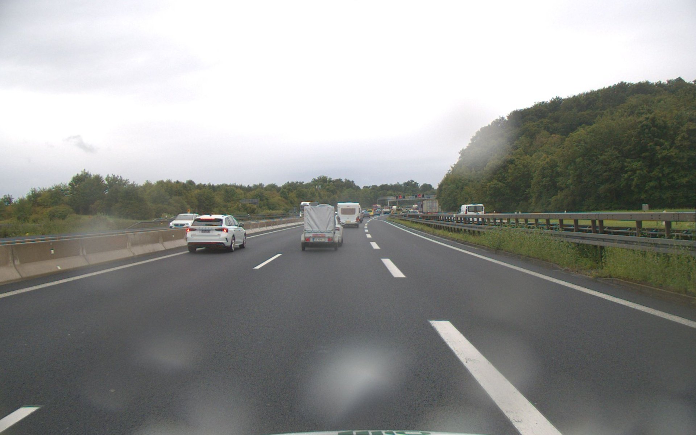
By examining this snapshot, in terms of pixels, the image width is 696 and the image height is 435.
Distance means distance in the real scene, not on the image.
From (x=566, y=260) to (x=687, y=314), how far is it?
803 centimetres

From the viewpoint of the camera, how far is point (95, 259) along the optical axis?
56.6 feet

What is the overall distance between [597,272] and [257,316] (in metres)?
9.81

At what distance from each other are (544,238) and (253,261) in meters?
9.84

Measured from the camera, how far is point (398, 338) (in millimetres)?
7387

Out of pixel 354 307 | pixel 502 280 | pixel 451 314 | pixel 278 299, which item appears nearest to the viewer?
pixel 451 314

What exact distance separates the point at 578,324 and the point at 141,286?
8.75 m

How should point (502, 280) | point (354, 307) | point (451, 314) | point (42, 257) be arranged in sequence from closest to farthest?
point (451, 314) → point (354, 307) → point (502, 280) → point (42, 257)

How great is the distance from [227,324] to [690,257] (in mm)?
9158

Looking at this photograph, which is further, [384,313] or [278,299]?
[278,299]

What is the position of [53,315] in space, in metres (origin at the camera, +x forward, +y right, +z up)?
(8.82, -4.53, -1.46)

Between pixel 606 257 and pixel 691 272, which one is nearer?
pixel 691 272

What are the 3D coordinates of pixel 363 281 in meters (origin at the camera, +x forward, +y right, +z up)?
(13.37, 0.23, -1.48)

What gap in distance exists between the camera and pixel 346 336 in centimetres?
730

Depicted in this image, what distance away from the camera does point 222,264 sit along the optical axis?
18187mm

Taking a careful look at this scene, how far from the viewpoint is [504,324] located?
8222 mm

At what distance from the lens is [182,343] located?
6.95m

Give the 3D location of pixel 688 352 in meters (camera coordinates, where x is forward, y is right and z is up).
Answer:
(6.65, 3.80, -1.50)

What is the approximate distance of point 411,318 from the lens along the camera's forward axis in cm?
870

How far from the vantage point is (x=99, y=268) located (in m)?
16.3

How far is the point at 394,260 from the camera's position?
19.4m

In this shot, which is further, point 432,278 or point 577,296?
point 432,278

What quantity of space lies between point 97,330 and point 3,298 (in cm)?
424
